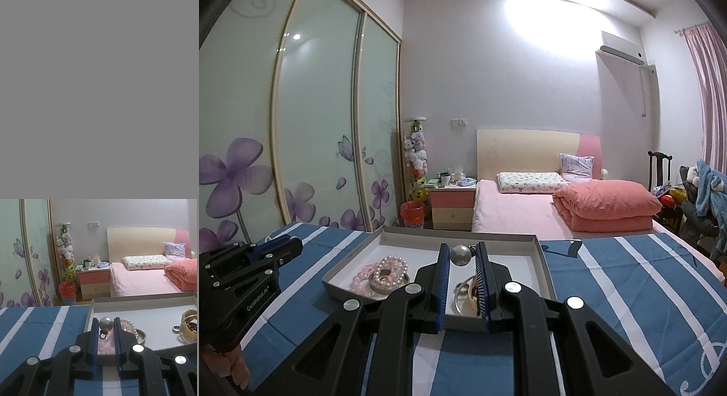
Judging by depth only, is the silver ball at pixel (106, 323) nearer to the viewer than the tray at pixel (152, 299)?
yes
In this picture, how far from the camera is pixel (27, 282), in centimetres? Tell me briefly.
It's roughly 134 cm from the lens.
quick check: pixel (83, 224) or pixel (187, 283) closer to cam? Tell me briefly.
Closer: pixel (187, 283)
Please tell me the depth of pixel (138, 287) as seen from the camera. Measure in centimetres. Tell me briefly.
Approximately 127 cm.
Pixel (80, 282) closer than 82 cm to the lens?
no
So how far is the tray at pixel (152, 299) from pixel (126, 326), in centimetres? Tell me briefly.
Best guess: 13 cm.
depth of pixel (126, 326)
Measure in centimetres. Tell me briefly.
Around 30 cm.
